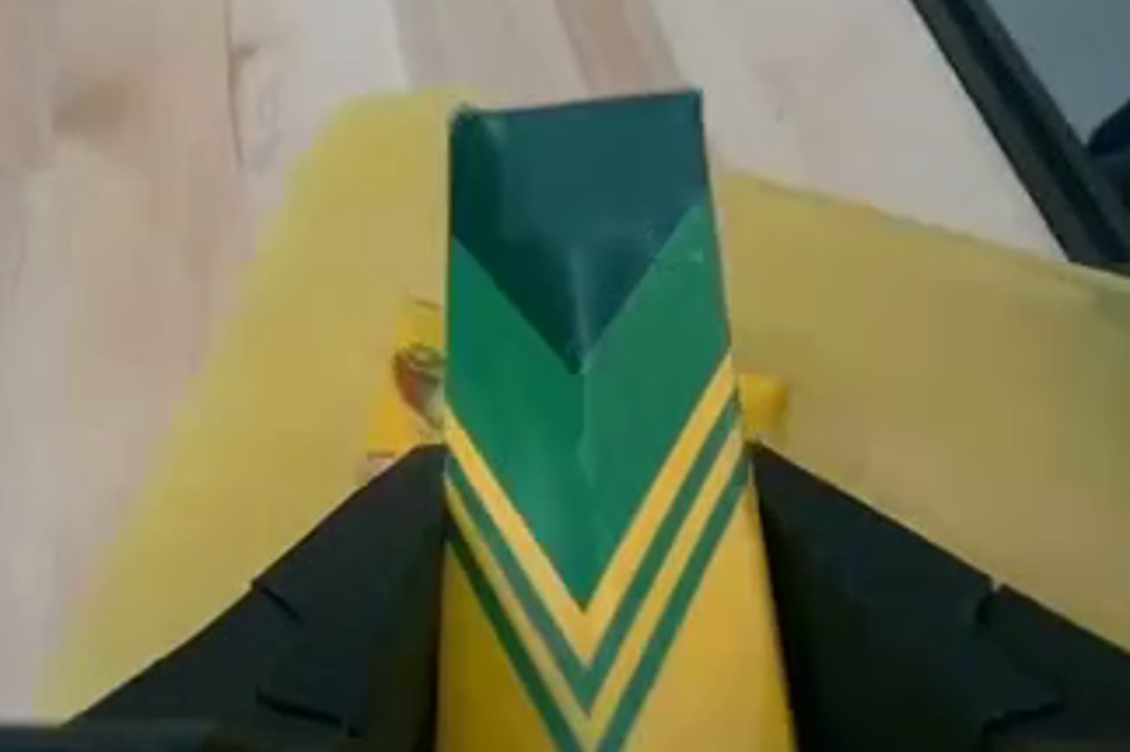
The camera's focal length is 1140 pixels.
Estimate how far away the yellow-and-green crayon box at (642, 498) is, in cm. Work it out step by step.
Real span ≈ 2.4 cm
Opposite edges: (446, 498), (753, 498)
Span in pixels = 753 − 446 = 307 px
Depth = focal length × real span ÷ span in pixels = 1140 × 2.4 ÷ 307 = 8.9 cm
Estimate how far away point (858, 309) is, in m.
0.198
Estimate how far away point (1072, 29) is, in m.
1.524
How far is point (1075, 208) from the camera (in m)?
0.271
